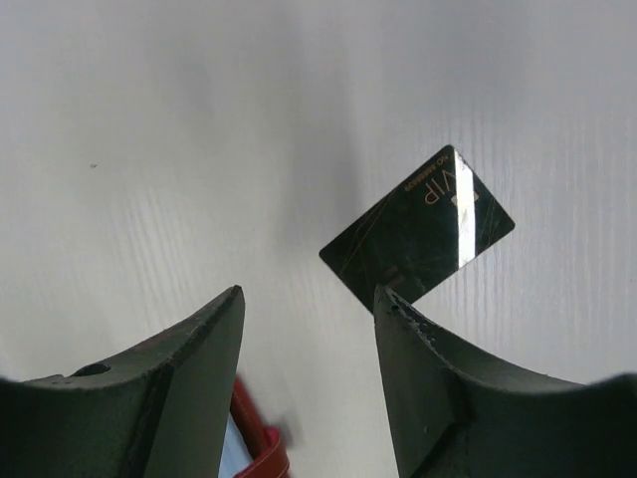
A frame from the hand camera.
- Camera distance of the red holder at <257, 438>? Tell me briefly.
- Maybe 0.236 m.
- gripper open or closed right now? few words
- It's open.
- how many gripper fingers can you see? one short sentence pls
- Two gripper fingers are visible.
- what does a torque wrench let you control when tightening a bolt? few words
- The tightening torque applied
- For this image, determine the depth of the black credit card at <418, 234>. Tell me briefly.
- About 0.198 m from the camera.
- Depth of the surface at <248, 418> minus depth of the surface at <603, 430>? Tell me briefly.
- The gap is 0.197 m.
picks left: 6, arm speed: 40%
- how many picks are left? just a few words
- 6 picks
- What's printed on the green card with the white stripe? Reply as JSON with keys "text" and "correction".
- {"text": "VIP", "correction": "The card is black, not green."}
